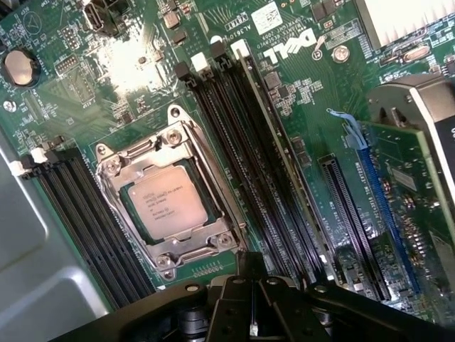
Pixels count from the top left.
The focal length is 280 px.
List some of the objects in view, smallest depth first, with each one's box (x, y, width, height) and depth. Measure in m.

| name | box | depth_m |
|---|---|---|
| silver heatsink | [355, 0, 100, 50] | 0.124 |
| silver metal bracket | [95, 105, 151, 176] | 0.162 |
| green expansion card | [0, 0, 455, 325] | 0.164 |
| green computer motherboard | [0, 0, 455, 325] | 0.166 |
| silver CPU processor | [96, 105, 149, 176] | 0.168 |

